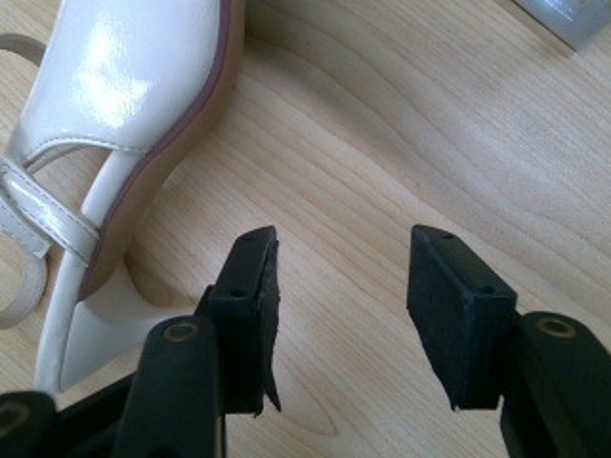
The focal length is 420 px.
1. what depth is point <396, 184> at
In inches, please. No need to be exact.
7 inches.
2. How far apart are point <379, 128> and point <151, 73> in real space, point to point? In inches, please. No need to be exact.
4 inches.
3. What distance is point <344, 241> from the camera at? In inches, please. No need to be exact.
7 inches.
